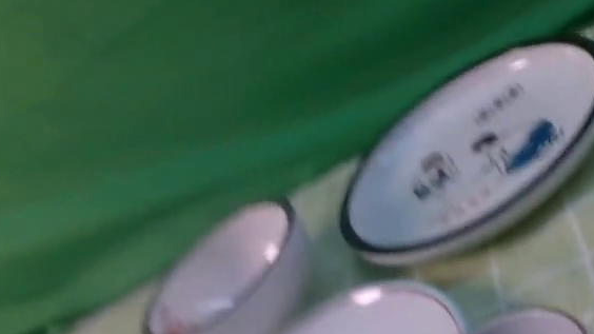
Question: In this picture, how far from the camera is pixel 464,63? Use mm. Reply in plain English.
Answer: Relative to the camera, pixel 464,63 sits at a depth of 675 mm.

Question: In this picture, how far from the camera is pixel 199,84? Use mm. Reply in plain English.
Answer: Relative to the camera, pixel 199,84 sits at a depth of 712 mm.

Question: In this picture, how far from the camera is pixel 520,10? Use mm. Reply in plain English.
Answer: Relative to the camera, pixel 520,10 sits at a depth of 659 mm.

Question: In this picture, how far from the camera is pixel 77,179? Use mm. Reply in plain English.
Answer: Relative to the camera, pixel 77,179 sits at a depth of 760 mm.

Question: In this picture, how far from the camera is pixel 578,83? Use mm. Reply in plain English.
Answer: Relative to the camera, pixel 578,83 sits at a depth of 561 mm.

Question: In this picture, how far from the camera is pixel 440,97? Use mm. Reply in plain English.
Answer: Relative to the camera, pixel 440,97 sits at a depth of 664 mm.

